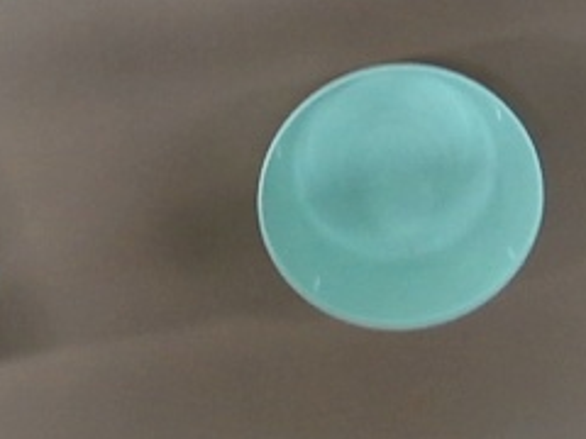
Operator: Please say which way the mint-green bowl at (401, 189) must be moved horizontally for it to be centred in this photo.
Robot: left
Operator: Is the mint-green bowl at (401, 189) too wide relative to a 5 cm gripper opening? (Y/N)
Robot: Y
